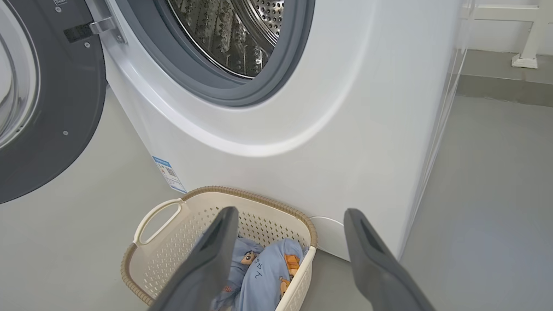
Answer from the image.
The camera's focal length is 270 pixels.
For this image, is the camera closer to the spot at (436,241) or not, when compared with the spot at (529,78)? (Y/N)
Y
12 inches: is the spot at (482,185) farther than that from the camera? (Y/N)
Y
closer one? the spot at (124,218) / the spot at (30,59)
The closer one is the spot at (30,59).
